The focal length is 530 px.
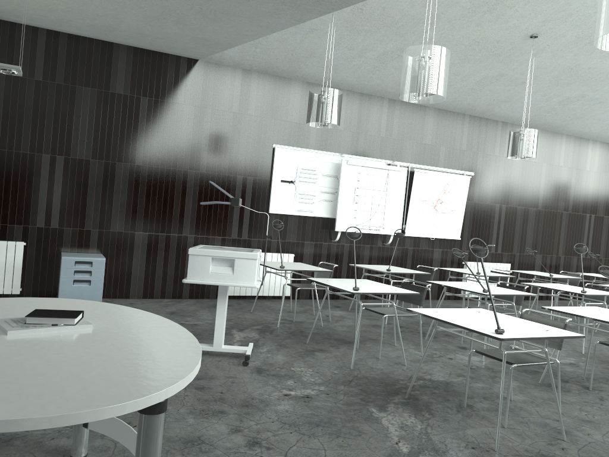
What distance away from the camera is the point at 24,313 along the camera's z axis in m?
2.23

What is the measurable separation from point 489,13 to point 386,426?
17.5 feet

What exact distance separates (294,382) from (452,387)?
1268 mm

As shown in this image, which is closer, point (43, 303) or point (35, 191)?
point (43, 303)

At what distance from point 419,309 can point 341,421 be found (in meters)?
0.98

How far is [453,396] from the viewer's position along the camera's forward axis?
394 centimetres

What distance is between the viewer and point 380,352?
5098 millimetres

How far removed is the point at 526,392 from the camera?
4181mm

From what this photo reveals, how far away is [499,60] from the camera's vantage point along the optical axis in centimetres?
753

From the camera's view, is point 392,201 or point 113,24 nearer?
point 113,24

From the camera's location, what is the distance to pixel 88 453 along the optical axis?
262cm

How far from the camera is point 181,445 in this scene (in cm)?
278

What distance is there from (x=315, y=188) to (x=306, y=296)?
64.8 inches

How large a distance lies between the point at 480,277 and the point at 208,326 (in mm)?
5622

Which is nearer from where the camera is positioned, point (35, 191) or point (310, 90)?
point (310, 90)

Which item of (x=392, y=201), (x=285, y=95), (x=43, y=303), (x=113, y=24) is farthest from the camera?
(x=392, y=201)

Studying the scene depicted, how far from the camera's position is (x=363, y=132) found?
326 inches

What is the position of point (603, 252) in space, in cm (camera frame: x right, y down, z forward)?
(618, 50, 1090)

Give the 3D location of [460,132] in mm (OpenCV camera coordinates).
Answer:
(2688, -1660, 9116)

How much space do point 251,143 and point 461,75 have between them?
3303 millimetres

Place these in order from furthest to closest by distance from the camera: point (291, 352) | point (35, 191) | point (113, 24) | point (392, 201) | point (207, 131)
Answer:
point (392, 201) > point (207, 131) > point (35, 191) > point (113, 24) > point (291, 352)

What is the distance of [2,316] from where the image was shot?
2.15 m

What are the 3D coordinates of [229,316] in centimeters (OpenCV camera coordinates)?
(-88, 105, 625)
